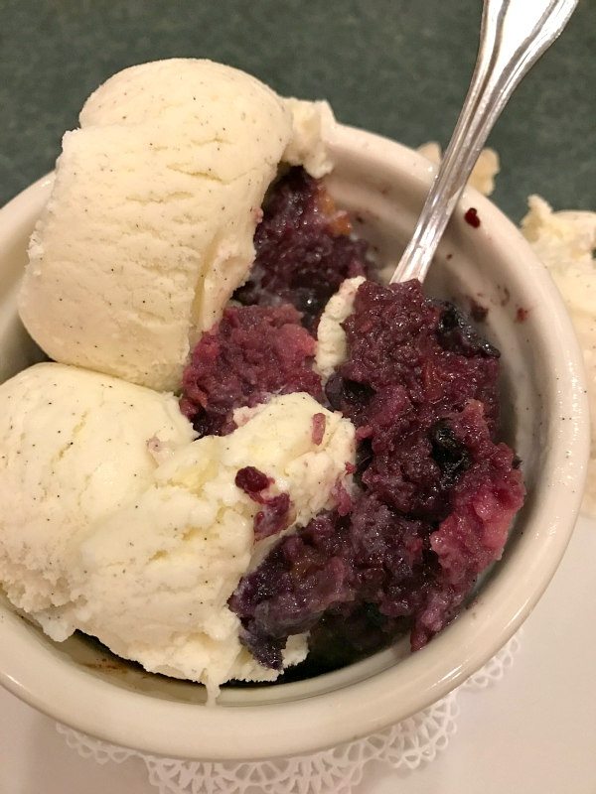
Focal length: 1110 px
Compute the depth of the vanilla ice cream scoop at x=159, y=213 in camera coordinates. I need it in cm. Roughly 19.3 cm from the viewpoint.
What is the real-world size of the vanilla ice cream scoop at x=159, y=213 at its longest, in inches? Roughly 2.4 in at its longest.
